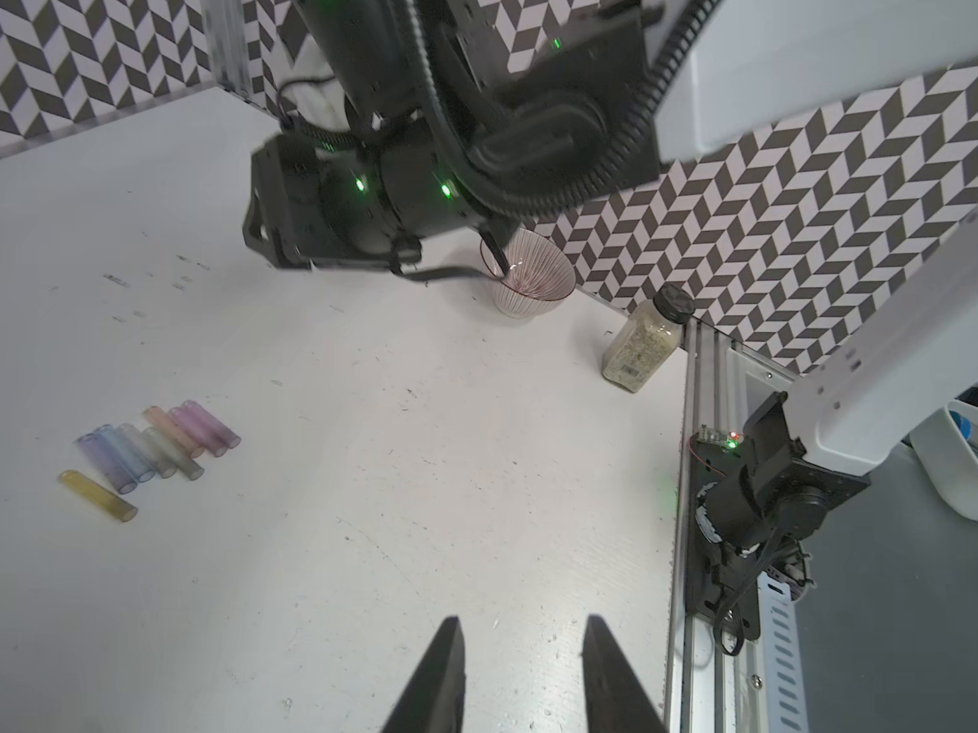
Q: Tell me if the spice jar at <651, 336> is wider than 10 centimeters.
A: no
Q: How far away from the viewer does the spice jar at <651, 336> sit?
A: 45.6 centimeters
